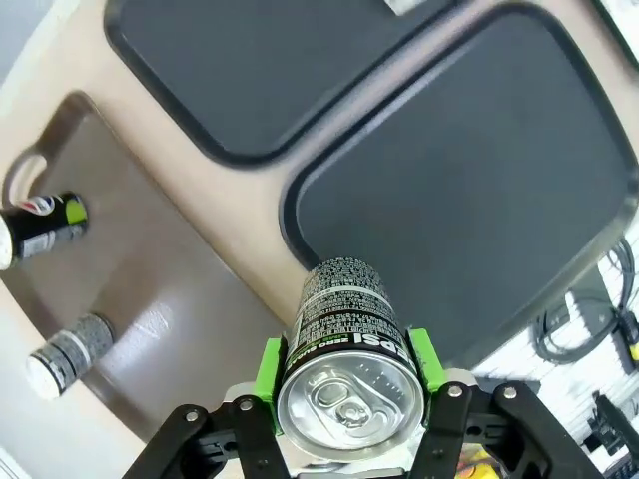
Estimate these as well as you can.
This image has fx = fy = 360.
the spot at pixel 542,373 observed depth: 0.519m.
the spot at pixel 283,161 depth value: 0.309m.
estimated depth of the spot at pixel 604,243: 0.302m.
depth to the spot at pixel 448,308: 0.337m.
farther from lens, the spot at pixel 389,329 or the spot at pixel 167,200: The spot at pixel 167,200.
